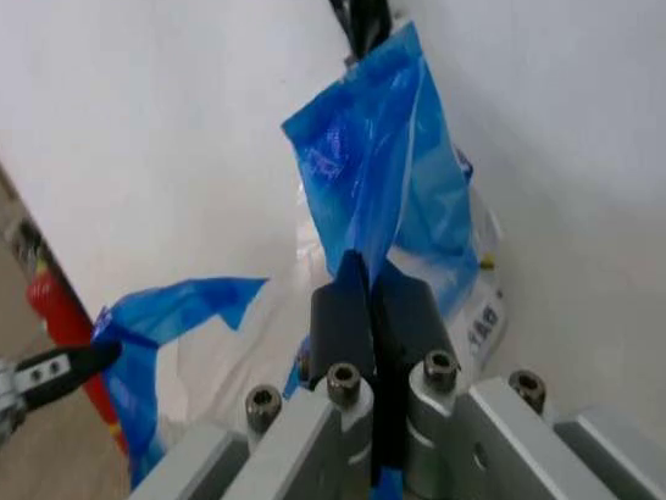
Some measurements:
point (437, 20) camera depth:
384 mm
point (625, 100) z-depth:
356 mm
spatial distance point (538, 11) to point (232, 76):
331 mm
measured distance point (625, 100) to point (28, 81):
799 mm
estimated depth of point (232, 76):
487 mm
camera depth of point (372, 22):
373 mm
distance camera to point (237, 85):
489 mm
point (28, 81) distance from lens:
621 mm
